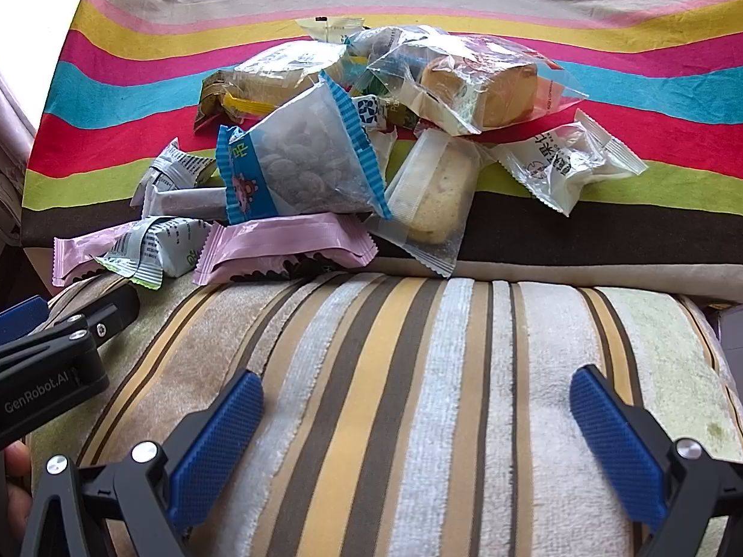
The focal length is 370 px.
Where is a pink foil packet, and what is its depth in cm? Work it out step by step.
Pixel: (269, 243)
Edge pixels: (279, 216), (286, 271)
Span in pixels = sqrt((286 - 279)^2 + (271 - 216)^2) = 55 px
Physical span: about 2.5 cm
Depth = focal length * physical span / span in pixels = 370 * 2.5 / 55 = 16.8 cm
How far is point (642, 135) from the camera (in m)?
0.238
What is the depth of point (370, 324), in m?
0.133
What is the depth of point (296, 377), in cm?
10.9
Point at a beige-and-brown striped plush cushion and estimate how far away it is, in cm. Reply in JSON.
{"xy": [417, 496], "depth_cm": 8.1}
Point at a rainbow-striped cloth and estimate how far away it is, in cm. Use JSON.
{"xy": [678, 44], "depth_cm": 27.2}
